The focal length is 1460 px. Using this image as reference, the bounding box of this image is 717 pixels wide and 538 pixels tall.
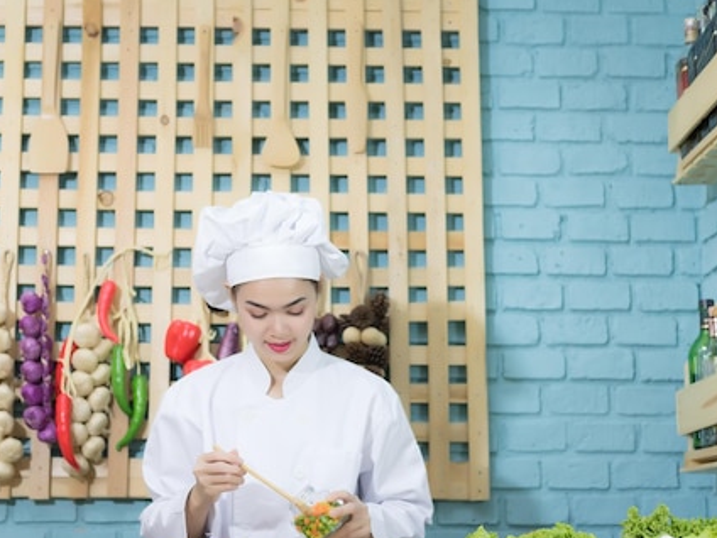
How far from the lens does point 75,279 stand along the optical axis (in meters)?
3.84

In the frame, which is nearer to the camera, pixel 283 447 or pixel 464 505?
pixel 283 447

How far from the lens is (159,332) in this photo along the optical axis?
3.82 meters

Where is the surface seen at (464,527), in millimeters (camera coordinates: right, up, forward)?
(277, -675, 3827)

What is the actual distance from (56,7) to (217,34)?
443mm

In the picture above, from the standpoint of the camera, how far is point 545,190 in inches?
158

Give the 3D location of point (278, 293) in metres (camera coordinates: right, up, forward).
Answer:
(-0.17, -0.05, 3.14)

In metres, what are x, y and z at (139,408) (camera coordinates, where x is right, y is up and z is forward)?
(-0.56, -0.35, 3.70)

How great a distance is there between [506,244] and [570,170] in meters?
0.28

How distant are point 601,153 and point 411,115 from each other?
20.9 inches

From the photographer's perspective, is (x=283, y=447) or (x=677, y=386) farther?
(x=677, y=386)

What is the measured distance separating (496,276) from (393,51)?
2.23 feet

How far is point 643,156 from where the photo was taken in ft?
13.2

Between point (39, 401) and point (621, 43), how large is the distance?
1862 mm

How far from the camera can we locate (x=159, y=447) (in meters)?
3.25

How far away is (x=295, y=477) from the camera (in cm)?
315

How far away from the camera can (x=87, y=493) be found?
12.3 feet

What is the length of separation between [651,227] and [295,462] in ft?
4.45

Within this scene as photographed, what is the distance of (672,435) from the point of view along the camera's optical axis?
154 inches

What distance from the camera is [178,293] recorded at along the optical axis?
3916mm
